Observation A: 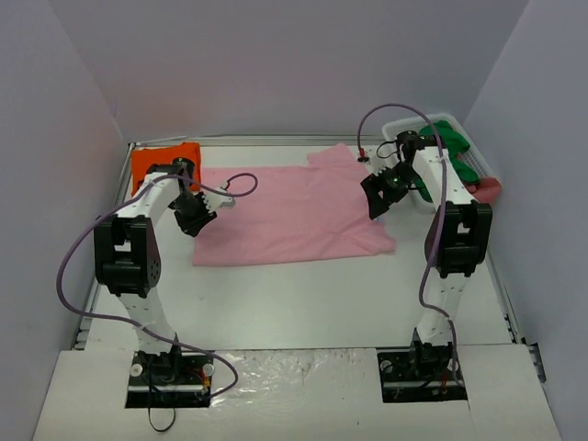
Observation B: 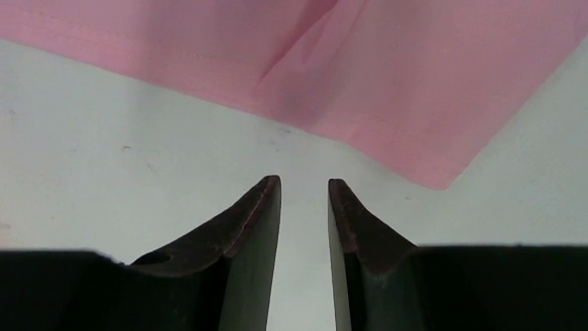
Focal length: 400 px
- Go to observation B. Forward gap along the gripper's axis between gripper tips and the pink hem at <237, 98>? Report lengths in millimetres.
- 50 millimetres
